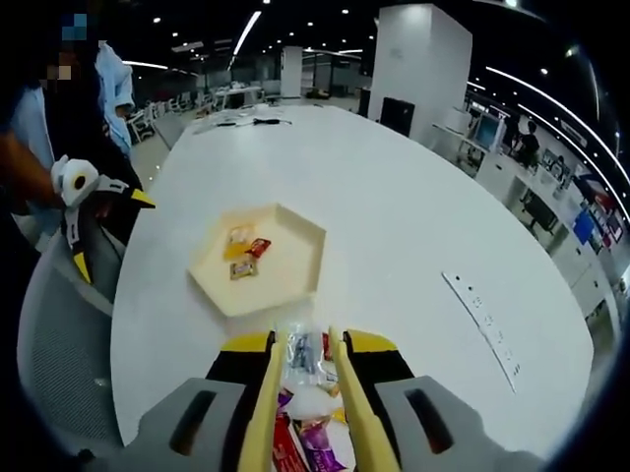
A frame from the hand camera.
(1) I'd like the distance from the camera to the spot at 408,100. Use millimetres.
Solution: Estimated at 2020 mm.
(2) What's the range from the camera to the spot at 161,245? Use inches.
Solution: It's about 13.1 in away.
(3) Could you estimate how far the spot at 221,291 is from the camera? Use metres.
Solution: Maybe 0.273 m.
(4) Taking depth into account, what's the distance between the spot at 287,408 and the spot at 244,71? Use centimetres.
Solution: 667.5 cm or so.
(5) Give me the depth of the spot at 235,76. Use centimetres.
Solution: Somewhere near 422.4 cm.
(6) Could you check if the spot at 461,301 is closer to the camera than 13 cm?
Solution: no
